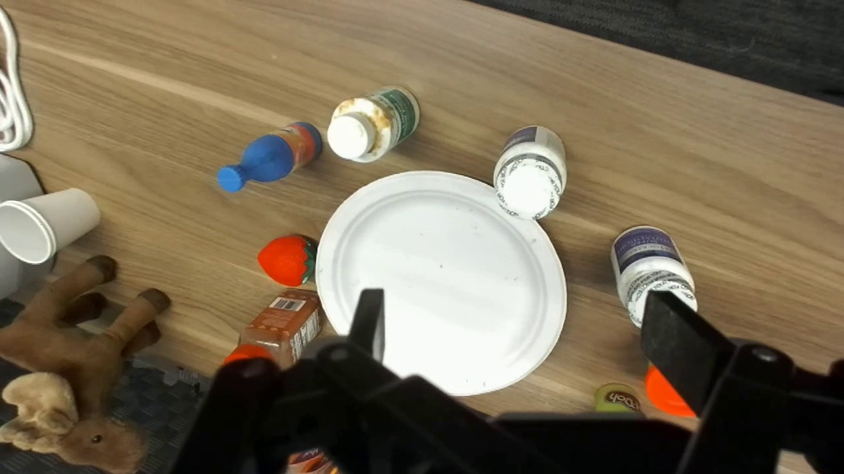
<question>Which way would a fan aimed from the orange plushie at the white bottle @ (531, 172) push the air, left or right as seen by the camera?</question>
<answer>Right.</answer>
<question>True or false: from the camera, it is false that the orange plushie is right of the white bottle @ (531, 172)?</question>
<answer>True.</answer>
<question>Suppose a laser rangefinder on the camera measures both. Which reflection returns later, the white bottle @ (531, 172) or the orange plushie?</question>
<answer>The orange plushie.</answer>
